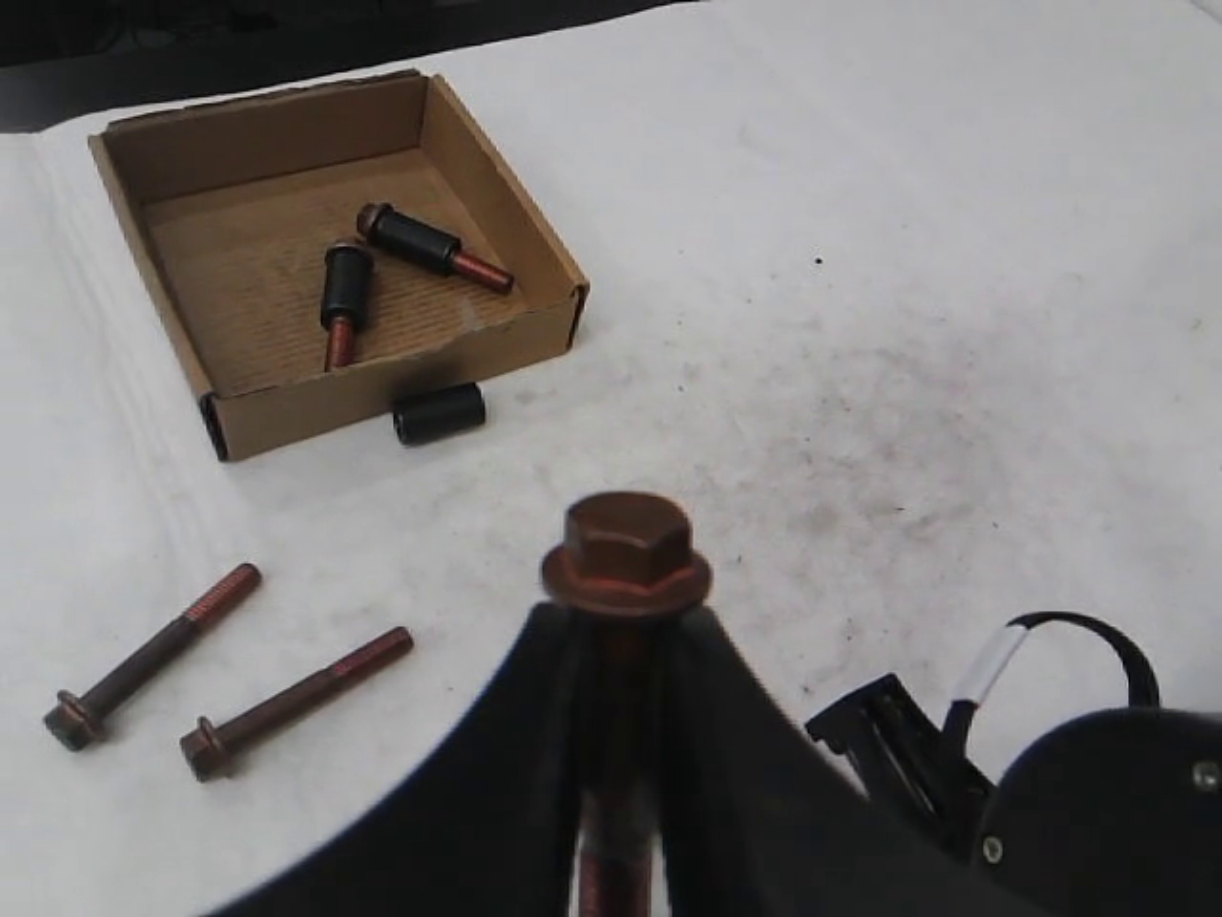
Q1. Planning a pinch grasp on the cardboard box seen at (363, 383): how wide is it? No need to be exact.
A1. 6 inches.

Q2. Would you say the cardboard box seen at (363, 383) or the counter seen at (917, 287) is farther from the camera?
A2. The counter.

Q3. I'd like the distance from the camera to the bolt seen at (625, 554). No need to be exact.
A3. 4 inches.

